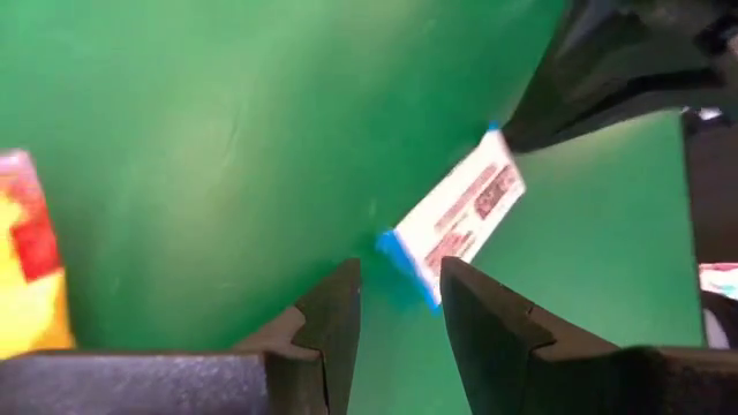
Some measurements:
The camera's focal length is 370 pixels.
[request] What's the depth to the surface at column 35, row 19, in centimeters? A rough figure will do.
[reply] 8 centimetres.
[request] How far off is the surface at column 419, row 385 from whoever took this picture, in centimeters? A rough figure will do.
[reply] 12 centimetres.
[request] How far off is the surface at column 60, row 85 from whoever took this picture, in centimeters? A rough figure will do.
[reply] 8 centimetres.
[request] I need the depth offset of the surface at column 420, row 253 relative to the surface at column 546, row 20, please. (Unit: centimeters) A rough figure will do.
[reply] -9 centimetres.
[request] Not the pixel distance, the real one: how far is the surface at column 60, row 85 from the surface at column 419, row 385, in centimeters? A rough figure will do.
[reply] 13 centimetres.
